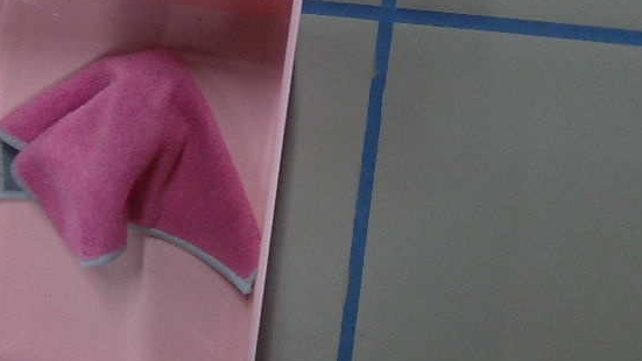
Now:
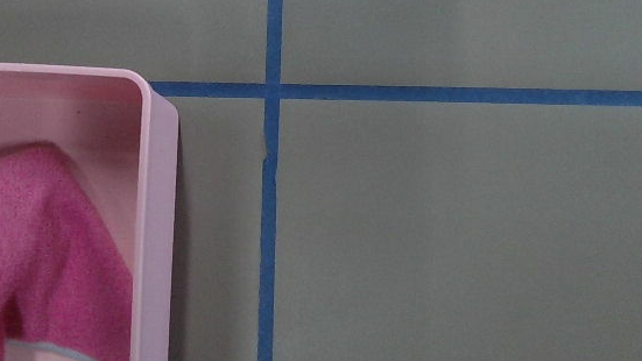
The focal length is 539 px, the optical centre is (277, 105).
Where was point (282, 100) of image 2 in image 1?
[396, 24]
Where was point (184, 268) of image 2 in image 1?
[288, 173]
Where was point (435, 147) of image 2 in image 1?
[541, 81]
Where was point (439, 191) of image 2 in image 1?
[541, 124]
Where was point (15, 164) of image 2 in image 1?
[143, 62]
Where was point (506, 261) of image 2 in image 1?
[598, 195]
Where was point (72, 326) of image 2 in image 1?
[182, 216]
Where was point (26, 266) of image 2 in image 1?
[150, 154]
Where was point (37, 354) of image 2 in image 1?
[148, 239]
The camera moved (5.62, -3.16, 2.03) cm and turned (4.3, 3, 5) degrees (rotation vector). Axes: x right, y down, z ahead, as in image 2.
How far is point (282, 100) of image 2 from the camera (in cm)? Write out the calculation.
Same point in image 1: (396, 24)
Lens distortion: small
With the camera's turn undone = (396, 24) rotated by (-4.3, -3, -5) degrees = (360, 57)
Disparity in x = 360 - 282 = 78 px
Pixels from centre = 360 - 277 = 83 px
Depth = (focal length * move right - pixels from centre * move ahead) / disparity = (539 * 5.62 - 83 * 2.03) / 78 = (3029.18 - 168.49) / 78 = 2860.69 / 78 = 36.7 cm
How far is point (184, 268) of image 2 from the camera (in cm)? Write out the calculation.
Same point in image 1: (288, 173)
Lens distortion: small
With the camera's turn undone = (288, 173) rotated by (-4.3, -3, -5) degrees = (267, 215)
Disparity in x = 267 - 184 = 83 px
Pixels from centre = 267 - 277 = -10 px
Depth = (focal length * move right - pixels from centre * move ahead) / disparity = (539 * 5.62 - (-10) * 2.03) / 83 = (3029.18 - (-20.3)) / 83 = 3049.48 / 83 = 36.7 cm
